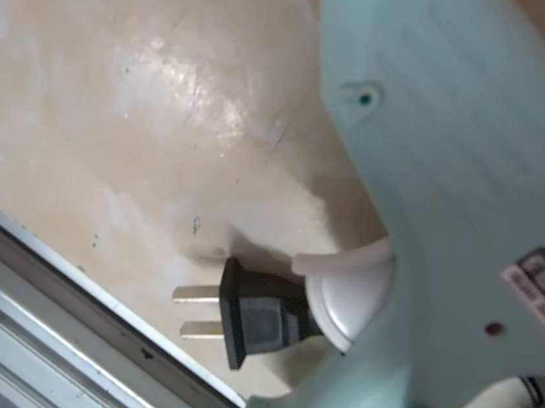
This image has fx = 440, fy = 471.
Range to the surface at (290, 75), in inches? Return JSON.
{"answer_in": 4.2}
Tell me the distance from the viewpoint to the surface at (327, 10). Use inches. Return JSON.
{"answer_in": 3.0}
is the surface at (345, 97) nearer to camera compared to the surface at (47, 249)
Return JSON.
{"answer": true}
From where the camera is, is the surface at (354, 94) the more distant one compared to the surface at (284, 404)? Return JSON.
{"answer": false}
